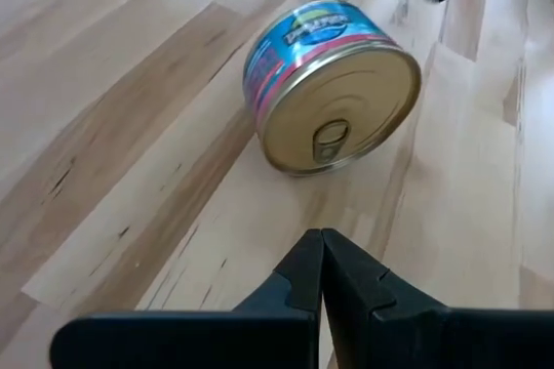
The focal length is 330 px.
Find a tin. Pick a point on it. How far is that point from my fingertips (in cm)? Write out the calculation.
Where the fingertips would meet: at (324, 245), depth ≈ 11.0 cm
Tin: at (327, 82), depth ≈ 13.7 cm
Forward = object depth − fingertip depth = 13.7 − 11.0 = 2.7 cm
Right of the fingertips ≈ 0.4 cm
Down from the fingertips ≈ -6.2 cm
Total distance = √(forward² + right² + down²) = √(2.7² + 0.4² + (-6.2)²) = 6.8 cm
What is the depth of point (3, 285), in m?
0.14
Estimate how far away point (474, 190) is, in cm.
22.6
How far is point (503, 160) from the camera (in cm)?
24.8
